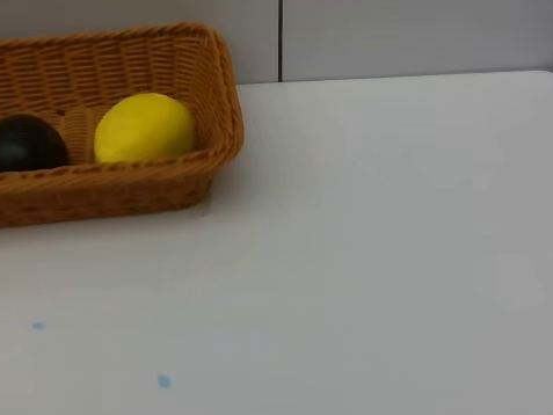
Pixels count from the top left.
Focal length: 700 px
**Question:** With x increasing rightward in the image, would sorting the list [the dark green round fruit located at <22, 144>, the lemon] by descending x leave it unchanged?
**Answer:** no

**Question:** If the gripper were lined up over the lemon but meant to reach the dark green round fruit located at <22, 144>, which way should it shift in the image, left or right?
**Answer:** left

